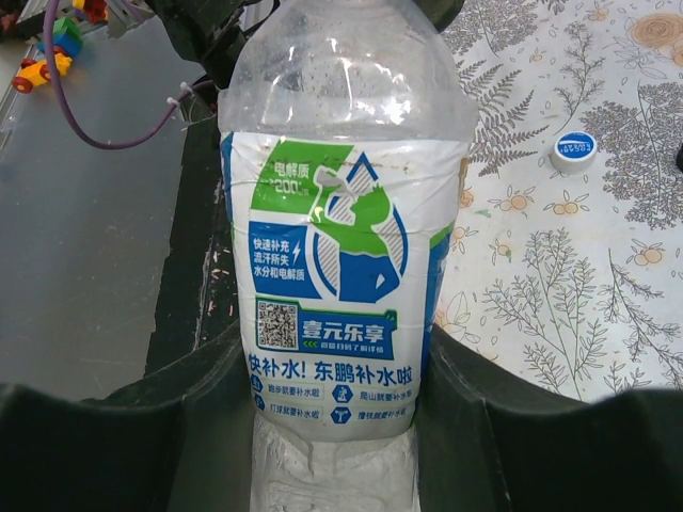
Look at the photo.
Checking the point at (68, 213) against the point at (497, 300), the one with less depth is the point at (497, 300).
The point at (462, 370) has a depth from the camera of 8.7 cm.
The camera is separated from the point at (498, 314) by 29.4 cm.
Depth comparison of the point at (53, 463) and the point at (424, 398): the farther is the point at (424, 398).
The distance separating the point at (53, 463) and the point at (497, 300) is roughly 29.4 cm.
